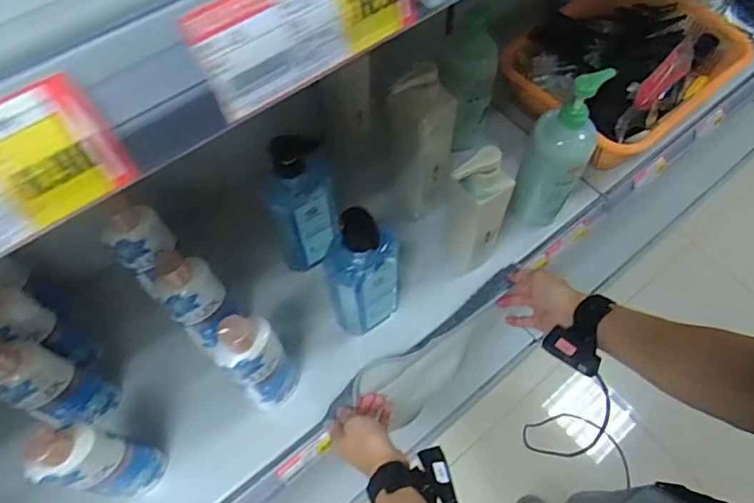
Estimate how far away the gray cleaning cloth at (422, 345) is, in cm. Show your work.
Endpoints: (326, 414), (516, 270)
True size ~ 34.5 cm
Size in the image = sqrt((516 - 326)**2 + (414 - 270)**2) = 238 px
Focal length ~ 540 px
Depth = focal length * true size / size in the image = 540 * 34.5 / 238 = 78.3 cm
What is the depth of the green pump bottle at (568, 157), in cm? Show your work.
Endpoints: (586, 73), (533, 227)
True size ~ 22.0 cm
Size in the image = sqrt((586 - 533)**2 + (227 - 73)**2) = 163 px
Depth = focal length * true size / size in the image = 540 * 22.0 / 163 = 72.9 cm
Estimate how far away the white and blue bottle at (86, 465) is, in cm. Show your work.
Endpoints: (24, 448), (164, 474)
True size ~ 14.7 cm
Size in the image = sqrt((164 - 24)**2 + (474 - 448)**2) = 142 px
Depth = focal length * true size / size in the image = 540 * 14.7 / 142 = 55.9 cm
